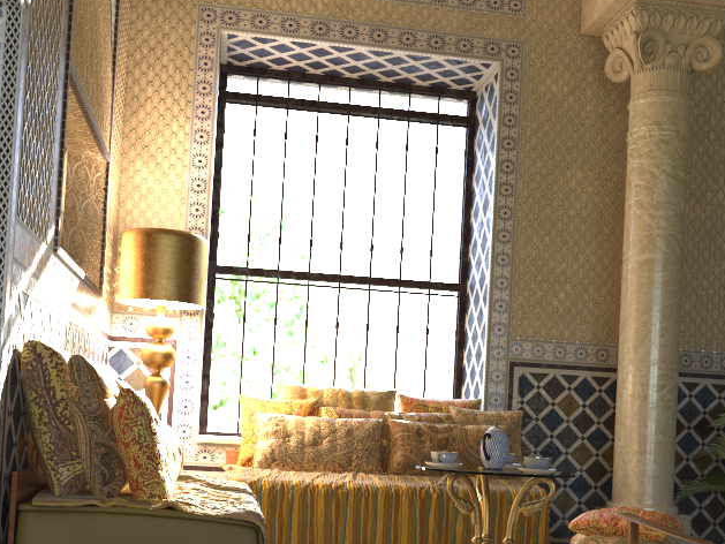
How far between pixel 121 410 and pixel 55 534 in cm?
70

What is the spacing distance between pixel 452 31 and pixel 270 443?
4575 millimetres

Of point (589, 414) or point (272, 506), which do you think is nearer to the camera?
point (272, 506)

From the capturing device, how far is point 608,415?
10.3 m

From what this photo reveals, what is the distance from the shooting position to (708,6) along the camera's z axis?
32.5ft

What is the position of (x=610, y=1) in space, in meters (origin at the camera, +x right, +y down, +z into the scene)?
(2.36, -2.55, 10.00)

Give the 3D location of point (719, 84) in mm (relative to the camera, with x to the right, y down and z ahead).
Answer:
(3770, -1960, 10955)

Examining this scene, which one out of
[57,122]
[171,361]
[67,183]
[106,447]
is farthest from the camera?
[171,361]

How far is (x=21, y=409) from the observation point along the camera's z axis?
5.47 metres

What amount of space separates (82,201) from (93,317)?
0.95 m

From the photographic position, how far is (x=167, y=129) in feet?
33.0

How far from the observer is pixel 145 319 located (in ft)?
32.1

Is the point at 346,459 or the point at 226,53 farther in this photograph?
the point at 226,53

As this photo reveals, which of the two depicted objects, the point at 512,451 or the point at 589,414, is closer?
the point at 512,451

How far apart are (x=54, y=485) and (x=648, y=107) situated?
22.5 ft

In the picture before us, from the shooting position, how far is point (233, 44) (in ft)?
34.9

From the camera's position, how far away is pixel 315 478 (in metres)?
8.65

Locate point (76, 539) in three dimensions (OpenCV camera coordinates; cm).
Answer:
(-143, 134, 502)

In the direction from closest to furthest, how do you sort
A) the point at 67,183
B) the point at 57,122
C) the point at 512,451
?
the point at 57,122 < the point at 67,183 < the point at 512,451

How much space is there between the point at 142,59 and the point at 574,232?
15.0 ft

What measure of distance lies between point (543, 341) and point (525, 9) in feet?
11.1

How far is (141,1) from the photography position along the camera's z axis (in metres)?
10.2

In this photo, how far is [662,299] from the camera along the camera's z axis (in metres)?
9.56
